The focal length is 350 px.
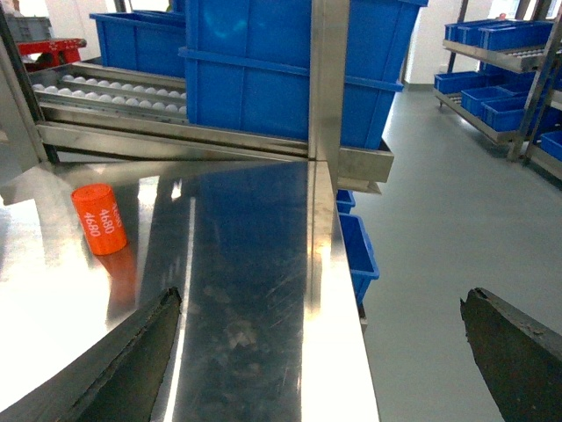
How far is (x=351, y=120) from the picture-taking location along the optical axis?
0.788 meters

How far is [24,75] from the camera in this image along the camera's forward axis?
694 mm

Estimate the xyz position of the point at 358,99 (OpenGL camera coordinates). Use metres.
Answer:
(0.155, 0.260, -0.763)

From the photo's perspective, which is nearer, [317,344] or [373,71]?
[317,344]

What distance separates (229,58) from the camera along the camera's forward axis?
729 mm

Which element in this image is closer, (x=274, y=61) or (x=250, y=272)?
(x=250, y=272)

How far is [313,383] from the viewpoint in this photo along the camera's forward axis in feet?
0.990

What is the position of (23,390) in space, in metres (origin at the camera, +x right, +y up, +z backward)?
(-0.227, -0.147, -0.303)

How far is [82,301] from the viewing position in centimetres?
39.2

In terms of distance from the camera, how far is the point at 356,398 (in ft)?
0.949

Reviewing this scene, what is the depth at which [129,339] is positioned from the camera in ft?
0.259

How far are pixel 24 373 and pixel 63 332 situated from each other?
0.046 m

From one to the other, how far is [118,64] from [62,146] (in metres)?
0.534

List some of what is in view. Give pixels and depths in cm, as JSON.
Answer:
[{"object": "capacitor", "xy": [100, 218], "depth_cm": 43.5}]

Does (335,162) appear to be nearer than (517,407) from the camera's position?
No

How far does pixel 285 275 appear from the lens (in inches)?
16.92

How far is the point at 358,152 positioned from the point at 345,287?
1.502 feet
